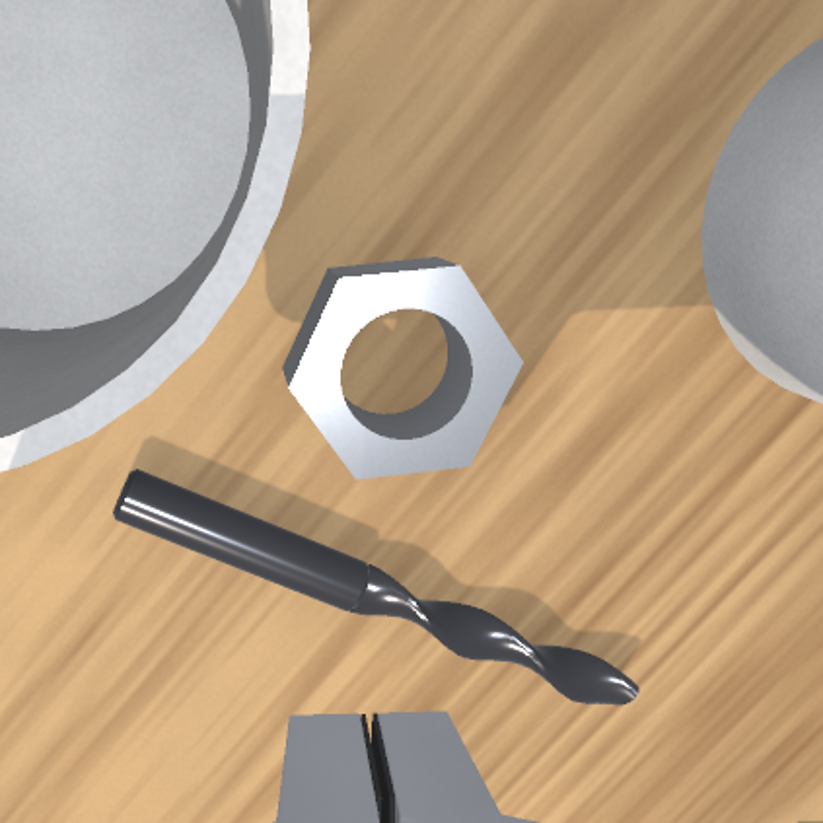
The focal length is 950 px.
> find the forward offset of the nut from the fingertips along the gripper's pointing direction
(Unit: centimeters) No need to be exact.
4
> Exercise: find the lateral displacement from the fingertips to the nut. (Unit: centimeters) No need to be exact.
right: 2
> Distance the end effector must still advance to draw level with the drill bit in centimeters? No need to be exact.
4
> Along the approach axis only, how far from the fingertips to pixel (170, 530) in centimeters? No need to be exact.
4
